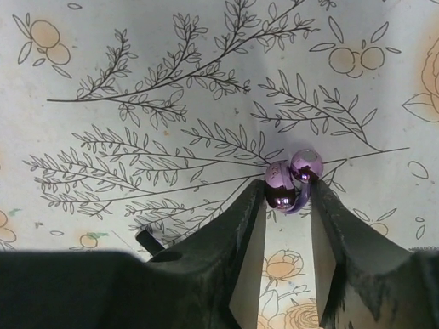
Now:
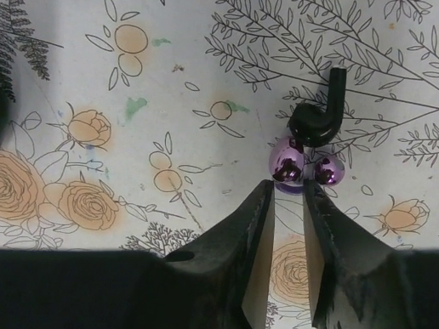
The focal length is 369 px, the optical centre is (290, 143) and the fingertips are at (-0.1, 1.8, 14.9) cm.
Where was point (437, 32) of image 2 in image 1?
[204, 122]
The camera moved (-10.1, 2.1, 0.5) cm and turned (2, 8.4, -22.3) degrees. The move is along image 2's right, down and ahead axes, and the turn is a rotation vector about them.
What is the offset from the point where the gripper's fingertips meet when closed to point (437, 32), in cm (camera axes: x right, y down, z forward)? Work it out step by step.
In image 1: (204, 122)
Lens distortion: small
Without the rotation = (204, 122) rotated by (-2, -8.4, 22.3) degrees = (159, 91)
Parallax in x = 159 - 437 = -278 px
Pixels from centre = 159 - 290 = -131 px
Depth = (focal length * move right - pixels from centre * move ahead) / parallax = (369 * (-10.1) - (-131) * 0.5) / (-278) = (-3726.9 - (-65.5)) / (-278) = -3661.4 / (-278) = 13.2 cm
Right of the camera = (x - centre x) * depth / focal length = (437 - 290) * 13.2 / 369 = 5.3 cm
Down from the camera = (y - centre y) * depth / focal length = (32 - 143) * 13.2 / 369 = -4.0 cm
From the fingertips = (right, down, depth) - fingertips = (5.3, -4.0, 13.2) - (-0.1, 1.8, 14.9) = (5.4, -5.8, -1.7) cm
Between the fingers? no
